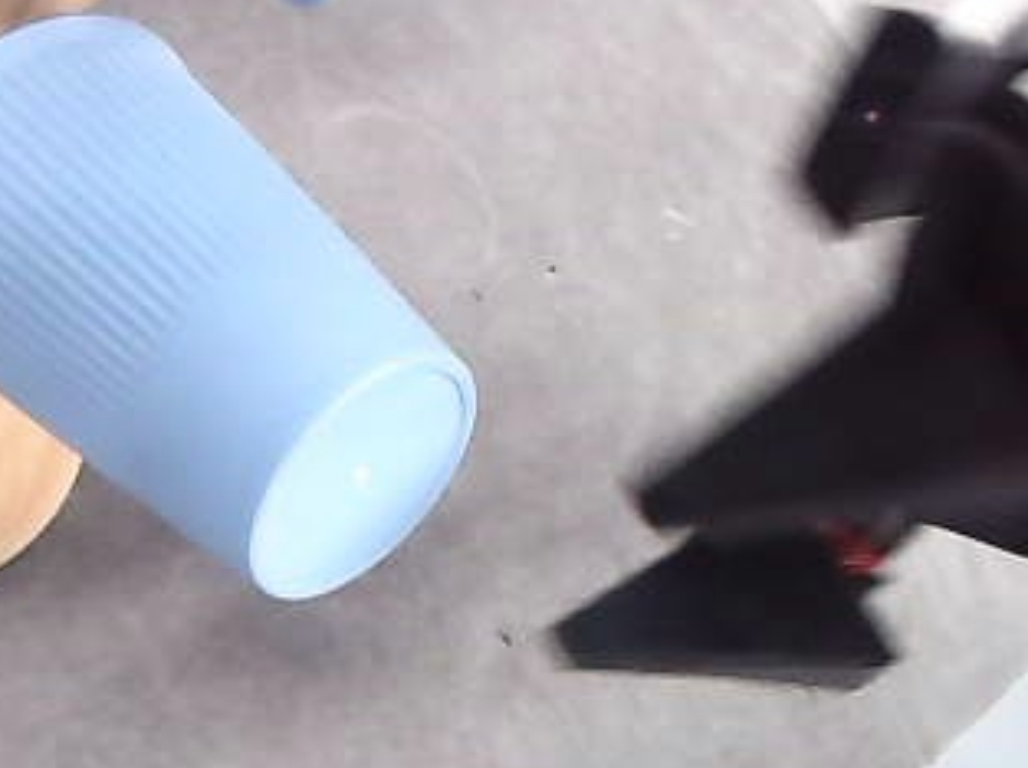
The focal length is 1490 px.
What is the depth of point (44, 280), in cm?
27.2
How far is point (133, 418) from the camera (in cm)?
27.3
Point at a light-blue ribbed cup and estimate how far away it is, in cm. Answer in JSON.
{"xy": [90, 234], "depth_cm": 27.1}
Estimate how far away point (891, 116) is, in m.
0.294
